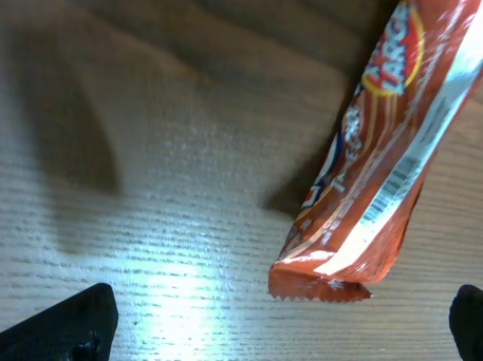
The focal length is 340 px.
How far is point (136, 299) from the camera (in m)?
0.134
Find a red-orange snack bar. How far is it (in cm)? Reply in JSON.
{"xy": [431, 55], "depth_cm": 11.3}
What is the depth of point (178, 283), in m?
0.137
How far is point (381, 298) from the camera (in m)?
0.174
